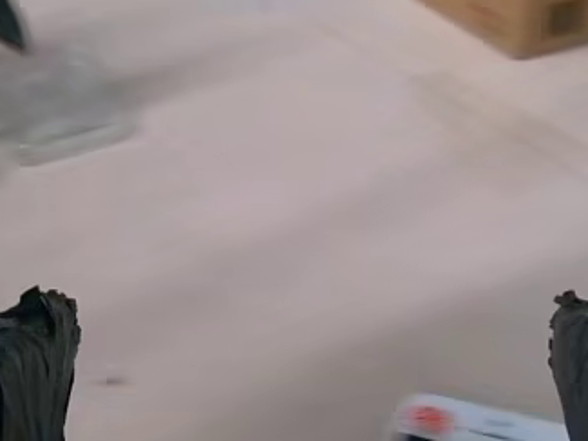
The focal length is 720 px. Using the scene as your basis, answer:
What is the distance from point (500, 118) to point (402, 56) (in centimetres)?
8.6

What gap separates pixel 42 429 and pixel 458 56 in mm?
355

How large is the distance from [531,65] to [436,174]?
115mm

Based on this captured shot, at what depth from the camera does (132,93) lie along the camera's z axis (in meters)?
0.38

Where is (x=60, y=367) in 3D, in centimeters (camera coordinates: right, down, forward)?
(-3.1, 1.9, 9.1)

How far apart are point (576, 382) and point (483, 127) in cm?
25.1

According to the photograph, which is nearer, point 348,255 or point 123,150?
point 348,255

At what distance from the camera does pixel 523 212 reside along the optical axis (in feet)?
0.90

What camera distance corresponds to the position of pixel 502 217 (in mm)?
272

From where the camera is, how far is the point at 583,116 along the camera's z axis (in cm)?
33.2

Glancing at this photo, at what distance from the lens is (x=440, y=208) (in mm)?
282

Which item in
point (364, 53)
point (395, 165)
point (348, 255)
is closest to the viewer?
point (348, 255)

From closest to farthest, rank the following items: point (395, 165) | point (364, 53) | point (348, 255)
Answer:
point (348, 255) → point (395, 165) → point (364, 53)

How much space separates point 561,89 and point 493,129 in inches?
2.04

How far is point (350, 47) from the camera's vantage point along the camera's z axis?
0.42 m

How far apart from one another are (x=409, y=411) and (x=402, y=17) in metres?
0.30

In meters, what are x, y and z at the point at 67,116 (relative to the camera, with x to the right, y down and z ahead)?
(-0.117, -0.054, 0.369)

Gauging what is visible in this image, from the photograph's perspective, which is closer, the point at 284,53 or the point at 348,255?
the point at 348,255

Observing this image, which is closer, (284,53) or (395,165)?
(395,165)

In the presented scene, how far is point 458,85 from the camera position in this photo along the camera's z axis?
0.37 meters

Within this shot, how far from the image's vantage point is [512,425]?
0.627ft

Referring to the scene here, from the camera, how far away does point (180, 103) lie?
37.2 centimetres

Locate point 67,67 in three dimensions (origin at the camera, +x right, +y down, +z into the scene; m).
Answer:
(-0.131, -0.089, 0.414)
